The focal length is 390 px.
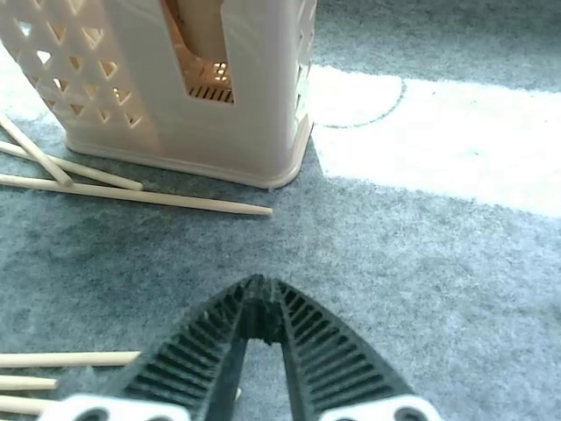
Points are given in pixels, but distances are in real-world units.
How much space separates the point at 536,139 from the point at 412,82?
0.085m

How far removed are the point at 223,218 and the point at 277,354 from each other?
7.5 cm

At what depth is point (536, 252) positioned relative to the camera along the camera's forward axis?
0.201 meters

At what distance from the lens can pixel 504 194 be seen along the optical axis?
0.724ft

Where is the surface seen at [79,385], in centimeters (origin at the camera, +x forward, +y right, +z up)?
(16.3, -8.7, -7.2)

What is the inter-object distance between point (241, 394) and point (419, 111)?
0.196 m

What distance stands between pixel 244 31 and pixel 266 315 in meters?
0.100

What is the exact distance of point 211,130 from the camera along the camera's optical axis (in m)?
0.193

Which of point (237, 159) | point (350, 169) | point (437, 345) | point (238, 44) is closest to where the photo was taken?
point (238, 44)

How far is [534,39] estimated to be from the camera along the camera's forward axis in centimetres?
30.1

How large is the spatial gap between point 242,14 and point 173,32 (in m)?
0.033

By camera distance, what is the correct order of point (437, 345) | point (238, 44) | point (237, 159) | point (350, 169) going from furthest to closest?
point (350, 169), point (237, 159), point (437, 345), point (238, 44)

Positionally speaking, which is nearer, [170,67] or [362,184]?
[170,67]

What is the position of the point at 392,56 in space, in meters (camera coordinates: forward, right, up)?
(0.287, 0.074, 0.112)

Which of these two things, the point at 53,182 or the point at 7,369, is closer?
the point at 7,369

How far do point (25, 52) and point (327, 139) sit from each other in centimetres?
15.7

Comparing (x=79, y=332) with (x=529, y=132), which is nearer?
(x=79, y=332)

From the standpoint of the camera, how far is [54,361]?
165 mm

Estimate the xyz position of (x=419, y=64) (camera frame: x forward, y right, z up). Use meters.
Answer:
(0.282, 0.092, 0.104)

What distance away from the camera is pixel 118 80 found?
178 millimetres

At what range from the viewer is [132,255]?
19.6 centimetres

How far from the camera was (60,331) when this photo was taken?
0.176 m

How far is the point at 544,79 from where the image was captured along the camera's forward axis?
0.903 feet
